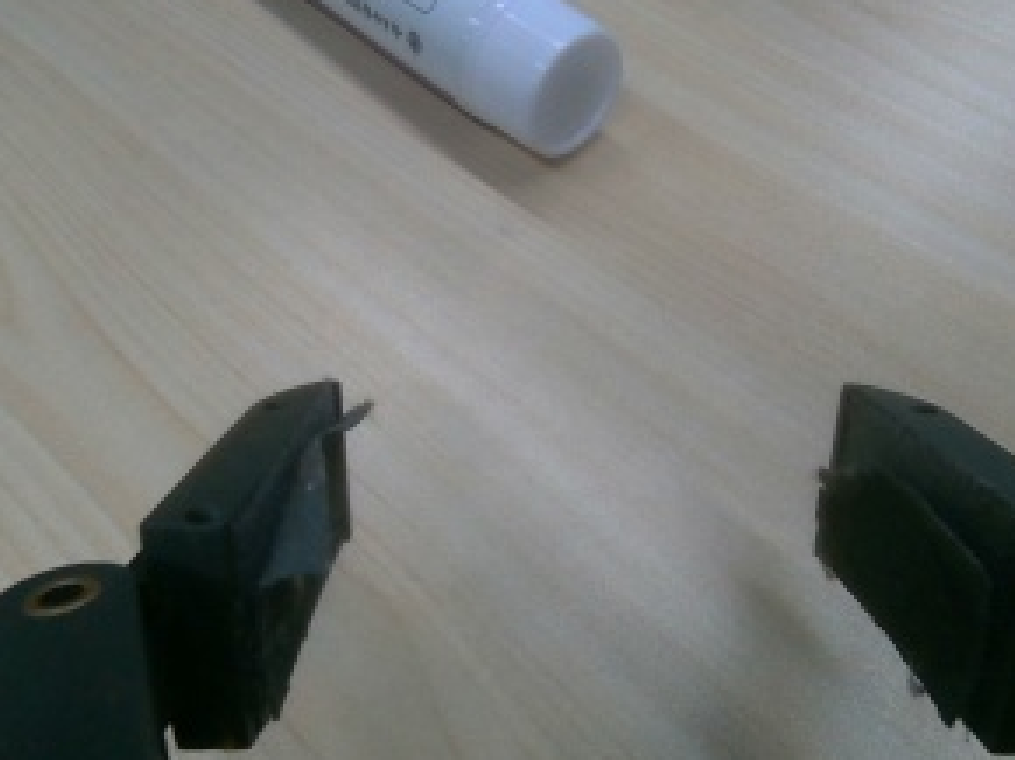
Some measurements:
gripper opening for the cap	30mm
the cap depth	148mm
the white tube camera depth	149mm
